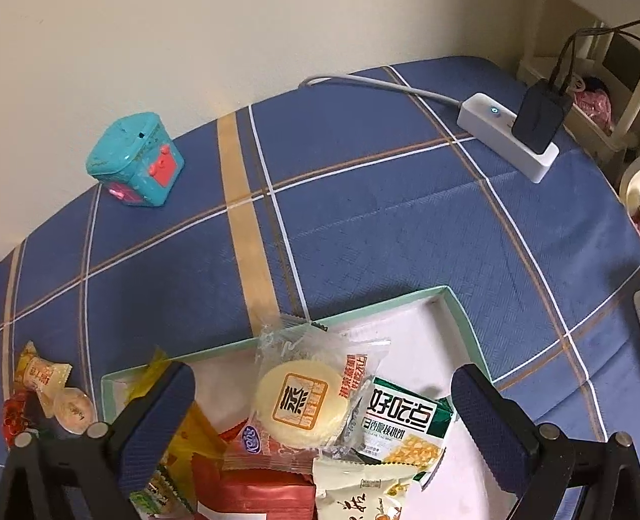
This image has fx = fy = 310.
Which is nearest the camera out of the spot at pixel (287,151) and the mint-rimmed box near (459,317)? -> The mint-rimmed box near (459,317).
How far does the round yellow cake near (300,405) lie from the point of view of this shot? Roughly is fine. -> 6 inches.
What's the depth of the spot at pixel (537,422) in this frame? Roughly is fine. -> 7 inches.
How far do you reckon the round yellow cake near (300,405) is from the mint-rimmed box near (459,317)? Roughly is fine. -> 5 inches.
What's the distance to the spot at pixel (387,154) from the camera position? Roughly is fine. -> 12 inches.
